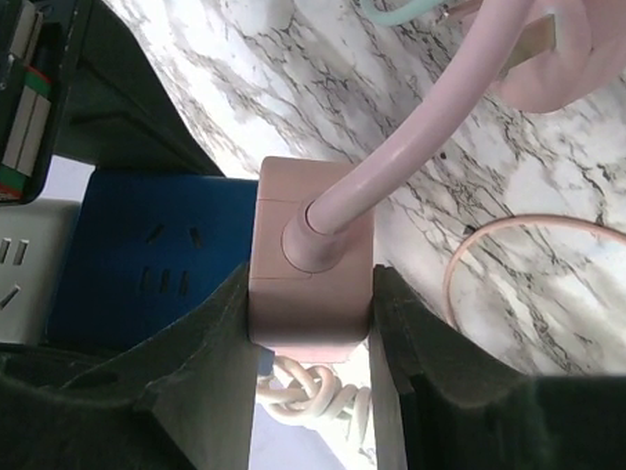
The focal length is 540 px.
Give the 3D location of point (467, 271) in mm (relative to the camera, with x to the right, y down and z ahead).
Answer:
(76, 18, 263)

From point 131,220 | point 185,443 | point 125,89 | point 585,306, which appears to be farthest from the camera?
point 585,306

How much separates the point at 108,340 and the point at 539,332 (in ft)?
0.61

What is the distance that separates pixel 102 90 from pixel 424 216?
0.17 m

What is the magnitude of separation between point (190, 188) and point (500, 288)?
0.506 feet

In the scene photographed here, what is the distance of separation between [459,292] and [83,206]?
0.18 m

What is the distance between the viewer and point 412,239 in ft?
0.93

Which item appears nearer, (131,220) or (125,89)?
(125,89)

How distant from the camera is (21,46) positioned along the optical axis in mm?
127

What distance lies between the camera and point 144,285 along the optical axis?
16.6 cm

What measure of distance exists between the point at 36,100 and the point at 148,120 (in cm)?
3.9

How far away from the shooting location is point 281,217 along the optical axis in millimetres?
124

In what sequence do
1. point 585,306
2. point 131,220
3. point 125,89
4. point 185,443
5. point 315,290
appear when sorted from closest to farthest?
point 185,443 < point 315,290 < point 125,89 < point 131,220 < point 585,306

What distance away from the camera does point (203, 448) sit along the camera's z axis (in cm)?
8.3

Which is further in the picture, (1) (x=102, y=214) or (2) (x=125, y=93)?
(1) (x=102, y=214)

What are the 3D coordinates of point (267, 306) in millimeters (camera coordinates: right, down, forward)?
(-10, 15, 119)

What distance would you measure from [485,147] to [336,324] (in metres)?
0.13

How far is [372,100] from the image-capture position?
0.810 feet

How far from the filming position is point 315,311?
0.385ft

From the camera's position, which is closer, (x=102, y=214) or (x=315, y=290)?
(x=315, y=290)

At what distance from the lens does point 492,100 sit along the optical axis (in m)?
0.20

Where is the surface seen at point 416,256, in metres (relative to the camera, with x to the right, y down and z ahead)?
(0.056, 0.011, 0.288)

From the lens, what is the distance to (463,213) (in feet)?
0.80
